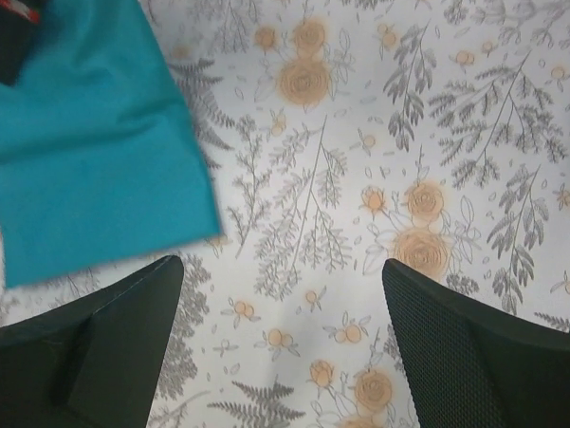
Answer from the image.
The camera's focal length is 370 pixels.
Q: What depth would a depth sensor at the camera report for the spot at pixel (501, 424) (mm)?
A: 69
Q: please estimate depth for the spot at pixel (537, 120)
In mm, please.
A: 279
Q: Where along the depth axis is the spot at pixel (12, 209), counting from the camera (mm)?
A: 334
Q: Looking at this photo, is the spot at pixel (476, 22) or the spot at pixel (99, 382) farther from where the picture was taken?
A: spot at pixel (476, 22)
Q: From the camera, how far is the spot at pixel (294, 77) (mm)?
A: 320
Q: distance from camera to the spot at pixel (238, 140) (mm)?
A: 321
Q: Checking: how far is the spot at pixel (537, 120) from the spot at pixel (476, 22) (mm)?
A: 93
